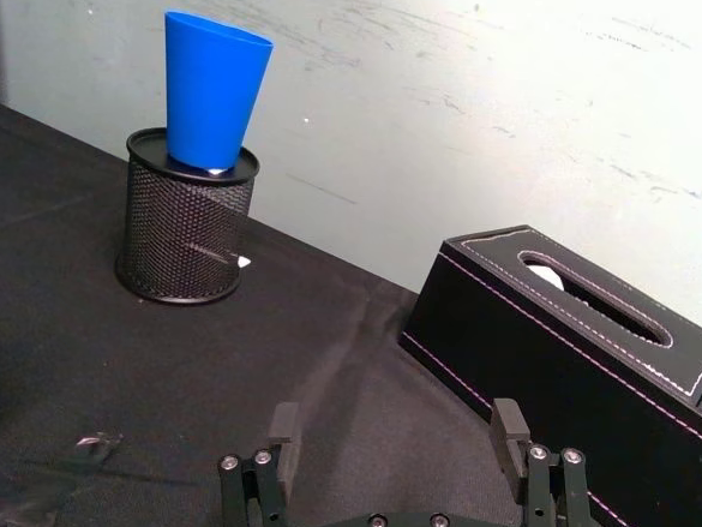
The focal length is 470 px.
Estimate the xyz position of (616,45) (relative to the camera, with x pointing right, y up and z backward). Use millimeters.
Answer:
(298, 246, -520)

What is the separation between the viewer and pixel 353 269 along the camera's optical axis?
0.44 meters

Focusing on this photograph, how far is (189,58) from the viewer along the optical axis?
0.864 ft

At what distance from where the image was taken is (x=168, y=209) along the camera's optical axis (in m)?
0.29

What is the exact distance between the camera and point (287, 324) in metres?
0.35

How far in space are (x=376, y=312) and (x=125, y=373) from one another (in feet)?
0.64

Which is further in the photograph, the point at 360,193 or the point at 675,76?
the point at 360,193

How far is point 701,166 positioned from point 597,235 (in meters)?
0.14

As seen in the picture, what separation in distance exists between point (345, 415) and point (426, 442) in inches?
2.09

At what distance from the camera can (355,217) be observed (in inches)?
28.33

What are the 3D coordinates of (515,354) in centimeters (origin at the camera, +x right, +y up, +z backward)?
(10.6, -5.9, -30.2)

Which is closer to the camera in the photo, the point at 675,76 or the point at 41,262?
the point at 41,262

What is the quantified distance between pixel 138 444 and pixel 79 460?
25mm

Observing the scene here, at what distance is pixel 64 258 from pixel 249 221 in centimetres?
16.7

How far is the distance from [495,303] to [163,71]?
67.4 centimetres

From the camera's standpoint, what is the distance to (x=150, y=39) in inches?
28.86

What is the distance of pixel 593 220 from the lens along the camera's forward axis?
0.60 metres

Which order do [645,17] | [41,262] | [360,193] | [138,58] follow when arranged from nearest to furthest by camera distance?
[41,262] → [645,17] → [360,193] → [138,58]

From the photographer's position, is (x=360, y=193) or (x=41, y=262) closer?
(x=41, y=262)

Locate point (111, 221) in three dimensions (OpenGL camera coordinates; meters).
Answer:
(-0.198, 0.035, -0.392)

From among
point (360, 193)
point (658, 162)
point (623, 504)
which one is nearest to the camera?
point (623, 504)

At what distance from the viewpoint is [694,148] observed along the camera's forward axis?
528 millimetres

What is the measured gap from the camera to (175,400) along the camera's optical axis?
0.862 feet
